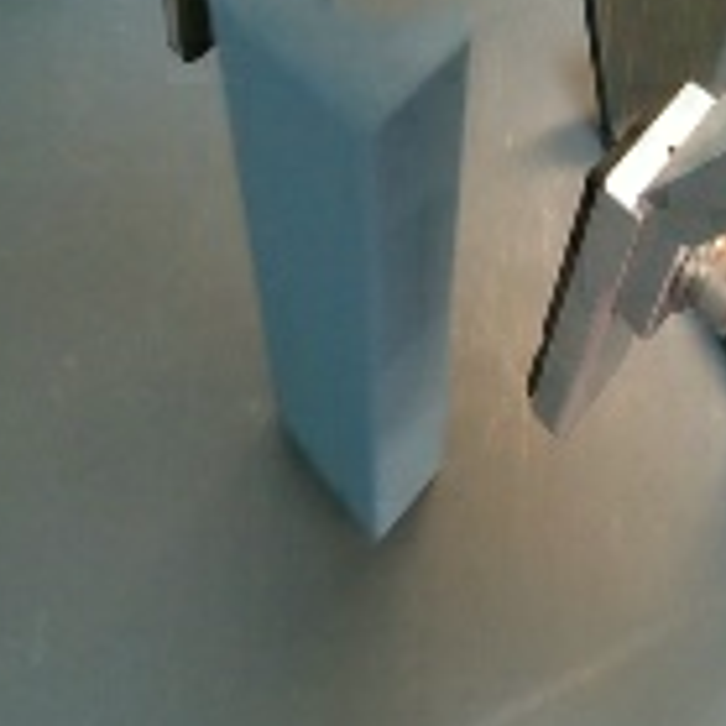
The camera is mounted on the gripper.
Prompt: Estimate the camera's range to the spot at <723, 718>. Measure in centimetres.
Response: 17.6

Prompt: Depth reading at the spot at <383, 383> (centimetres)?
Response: 15.6

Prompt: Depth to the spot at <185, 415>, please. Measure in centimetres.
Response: 21.1

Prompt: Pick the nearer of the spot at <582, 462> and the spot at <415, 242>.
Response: spot at <415, 242>

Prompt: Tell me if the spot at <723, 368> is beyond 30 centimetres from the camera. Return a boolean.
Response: False

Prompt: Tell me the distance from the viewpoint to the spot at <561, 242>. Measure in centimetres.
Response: 23.1

